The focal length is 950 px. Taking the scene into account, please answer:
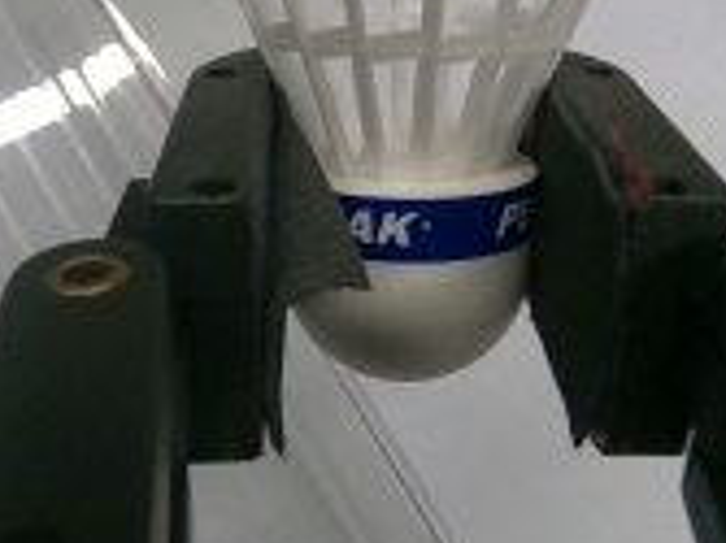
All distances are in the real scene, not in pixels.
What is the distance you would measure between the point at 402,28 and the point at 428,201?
1.9 cm

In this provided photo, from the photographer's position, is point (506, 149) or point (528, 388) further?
point (528, 388)

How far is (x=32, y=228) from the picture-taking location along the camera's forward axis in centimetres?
20.5

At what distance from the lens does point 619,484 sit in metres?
0.215

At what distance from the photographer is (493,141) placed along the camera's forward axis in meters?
0.095

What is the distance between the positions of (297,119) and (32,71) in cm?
13.7

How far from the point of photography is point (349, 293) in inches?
3.93

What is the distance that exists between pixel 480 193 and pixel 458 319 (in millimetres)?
14

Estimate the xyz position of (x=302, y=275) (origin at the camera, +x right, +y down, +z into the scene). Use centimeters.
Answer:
(-0.6, 0.0, 9.0)

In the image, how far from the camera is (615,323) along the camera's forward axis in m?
0.085

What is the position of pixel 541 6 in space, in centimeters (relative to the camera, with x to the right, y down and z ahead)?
(1.6, -2.4, 8.5)

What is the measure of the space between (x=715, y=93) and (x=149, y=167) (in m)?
0.140

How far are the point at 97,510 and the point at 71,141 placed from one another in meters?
0.167

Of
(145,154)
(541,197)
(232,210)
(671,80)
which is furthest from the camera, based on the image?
(671,80)

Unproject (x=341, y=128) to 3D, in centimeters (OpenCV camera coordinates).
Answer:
(-0.2, -1.4, 9.2)

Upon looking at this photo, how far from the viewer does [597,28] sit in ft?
0.763

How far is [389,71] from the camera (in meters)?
0.087

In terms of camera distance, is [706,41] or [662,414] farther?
[706,41]

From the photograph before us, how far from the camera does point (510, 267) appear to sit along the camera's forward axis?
101mm

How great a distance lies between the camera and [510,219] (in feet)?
0.323

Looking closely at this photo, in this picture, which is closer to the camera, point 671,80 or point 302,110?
point 302,110

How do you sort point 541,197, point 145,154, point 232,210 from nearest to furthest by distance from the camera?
point 232,210 < point 541,197 < point 145,154
